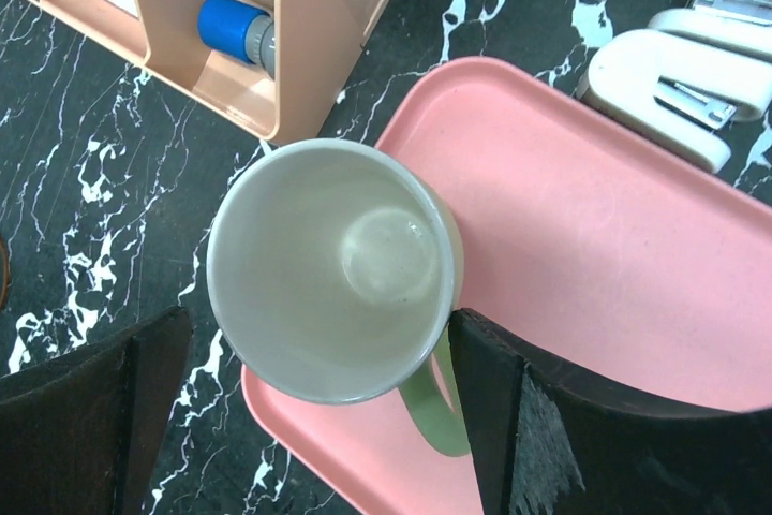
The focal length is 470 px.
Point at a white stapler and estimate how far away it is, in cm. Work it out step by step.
Pixel: (669, 85)
Edge pixels: (607, 44), (744, 120)
Size in pixels = sqrt((744 - 607)^2 + (120 - 44)^2) = 157 px
Actual size: about 6.4 cm
Distance = focal length * actual size / size in pixels = 470 * 6.4 / 157 = 19.2 cm
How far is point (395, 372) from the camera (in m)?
0.145
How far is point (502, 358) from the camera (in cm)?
10.2
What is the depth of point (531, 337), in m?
0.220
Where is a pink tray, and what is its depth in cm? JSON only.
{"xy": [632, 260], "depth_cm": 20.5}
